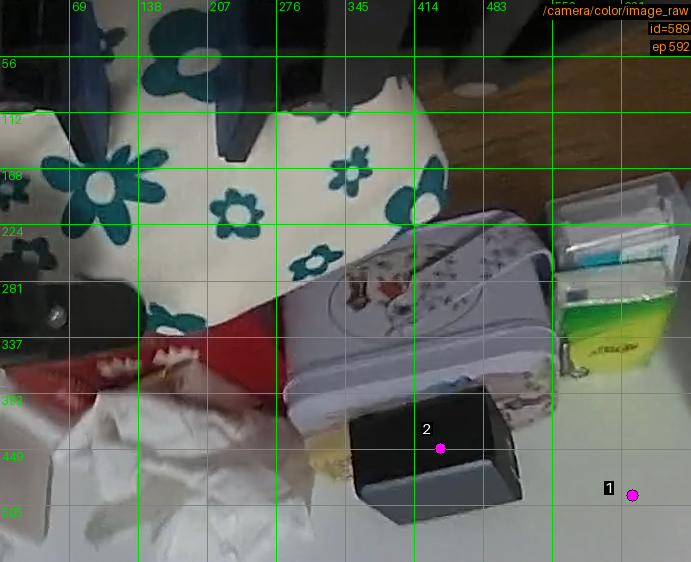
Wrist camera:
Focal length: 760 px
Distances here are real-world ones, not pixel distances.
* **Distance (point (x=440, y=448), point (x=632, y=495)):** 0.096 m.
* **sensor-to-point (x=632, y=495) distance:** 0.291 m.
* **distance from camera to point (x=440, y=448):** 0.262 m.
